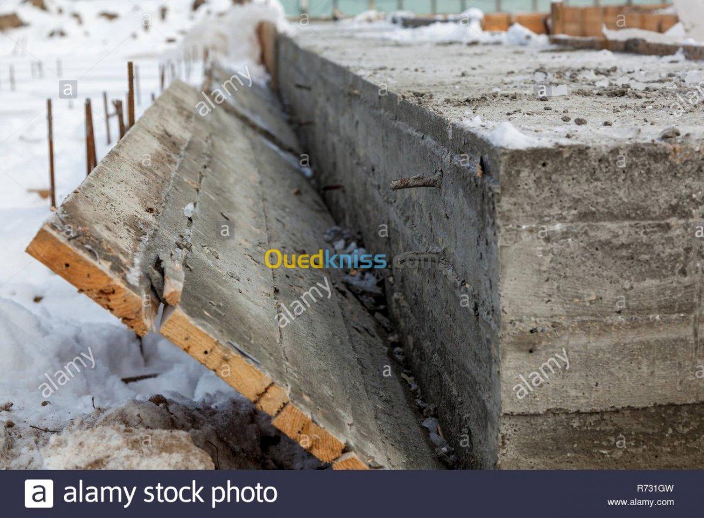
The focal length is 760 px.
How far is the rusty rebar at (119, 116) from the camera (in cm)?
697.7
